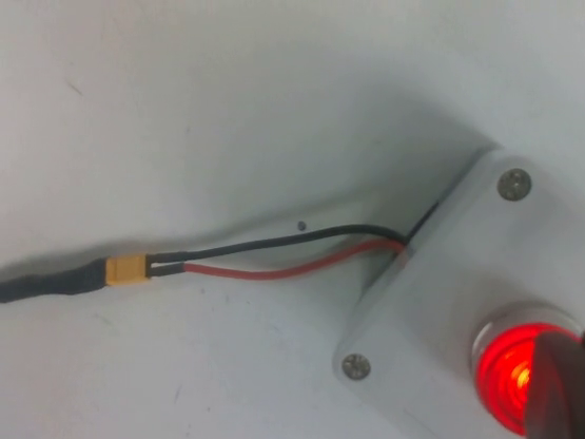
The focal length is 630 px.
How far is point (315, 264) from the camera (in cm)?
22.9
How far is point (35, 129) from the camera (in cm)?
23.8
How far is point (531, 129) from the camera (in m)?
0.21
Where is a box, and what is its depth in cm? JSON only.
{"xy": [423, 306], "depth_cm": 15.7}
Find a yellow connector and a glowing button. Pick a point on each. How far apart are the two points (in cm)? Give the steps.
Yellow connector: at (127, 272), depth: about 23.8 cm
Glowing button: at (508, 374), depth: about 14.1 cm
Gap in the image plane: about 11.6 cm
Depth gap = 23.8 - 14.1 = 9.7 cm
Total distance = sqrt(gap in the image plane^2 + depth gap^2) = sqrt(11.6^2 + 9.7^2) = 15.1 cm
